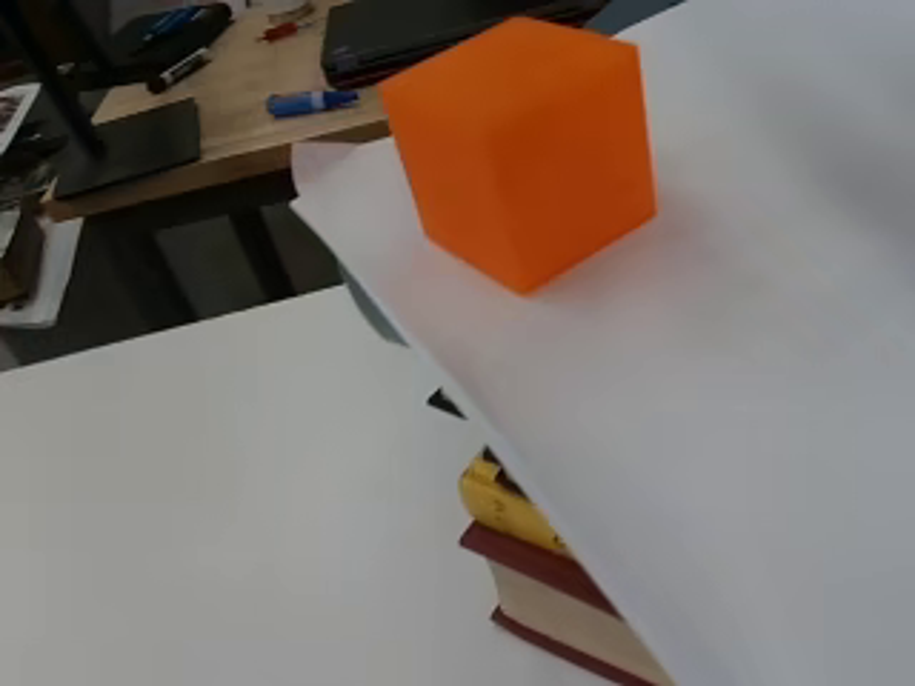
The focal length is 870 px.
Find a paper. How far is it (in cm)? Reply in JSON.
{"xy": [687, 430], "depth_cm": 15.0}
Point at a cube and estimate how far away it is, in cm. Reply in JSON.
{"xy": [518, 141], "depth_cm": 16.7}
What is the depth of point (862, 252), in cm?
17.3
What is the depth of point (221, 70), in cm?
122.2
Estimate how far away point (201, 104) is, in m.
1.133
